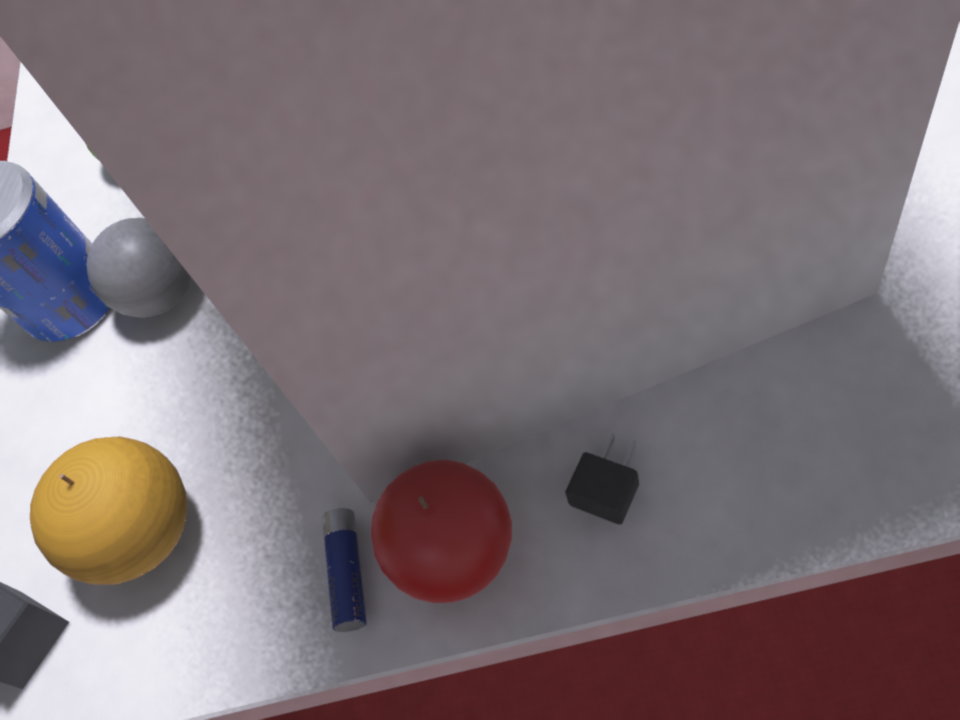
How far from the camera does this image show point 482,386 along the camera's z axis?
475 millimetres

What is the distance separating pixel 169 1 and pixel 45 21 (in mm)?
33

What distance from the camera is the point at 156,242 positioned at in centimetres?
59.6

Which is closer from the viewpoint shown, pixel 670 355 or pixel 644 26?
pixel 644 26

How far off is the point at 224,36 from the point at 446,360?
8.14 inches

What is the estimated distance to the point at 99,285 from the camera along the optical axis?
23.43 inches

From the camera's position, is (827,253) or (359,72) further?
(827,253)

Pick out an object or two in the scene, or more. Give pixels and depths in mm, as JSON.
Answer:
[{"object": "ball", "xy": [135, 270], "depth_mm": 588}]

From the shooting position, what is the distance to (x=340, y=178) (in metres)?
0.330

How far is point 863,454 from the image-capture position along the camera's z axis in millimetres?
493

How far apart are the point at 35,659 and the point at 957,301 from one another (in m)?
0.561

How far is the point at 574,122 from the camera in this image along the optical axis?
0.347 meters

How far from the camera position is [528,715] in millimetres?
1272

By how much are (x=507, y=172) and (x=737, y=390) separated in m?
0.236

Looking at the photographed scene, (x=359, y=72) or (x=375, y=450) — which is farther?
(x=375, y=450)

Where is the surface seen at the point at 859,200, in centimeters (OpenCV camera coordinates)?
(18.7, -7.9, 45.5)

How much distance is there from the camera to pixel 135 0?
0.831ft

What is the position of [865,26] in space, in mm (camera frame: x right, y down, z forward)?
(150, -130, 358)
